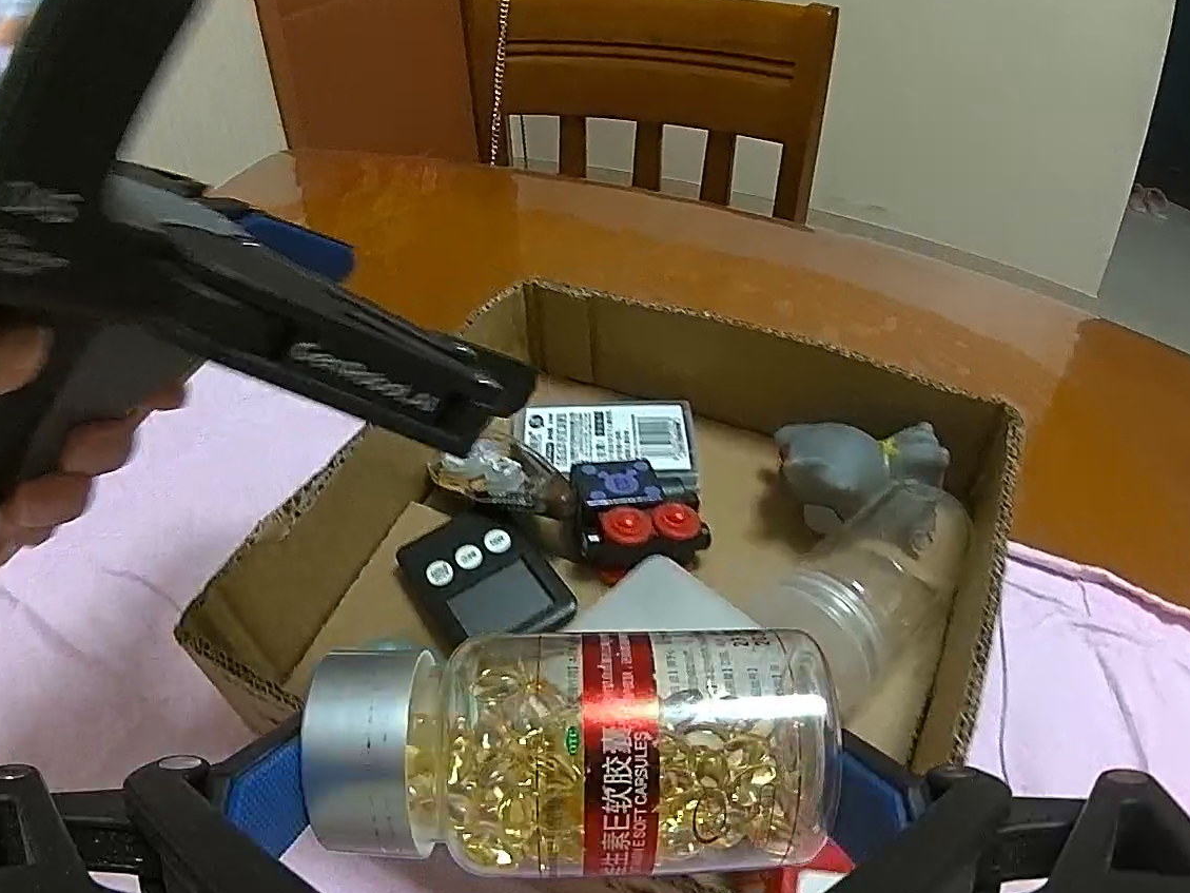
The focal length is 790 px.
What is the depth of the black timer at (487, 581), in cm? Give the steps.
True size ≈ 5.6 cm
Opposite edges: (423, 621), (540, 550)
Size in the image = √((540 − 423)² + (621 − 550)²) = 137 px
Distance = focal length × true size / size in the image = 790 × 5.6 / 137 = 32.3 cm
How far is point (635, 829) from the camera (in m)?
0.11
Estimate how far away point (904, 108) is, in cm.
161.8
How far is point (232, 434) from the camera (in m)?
0.43
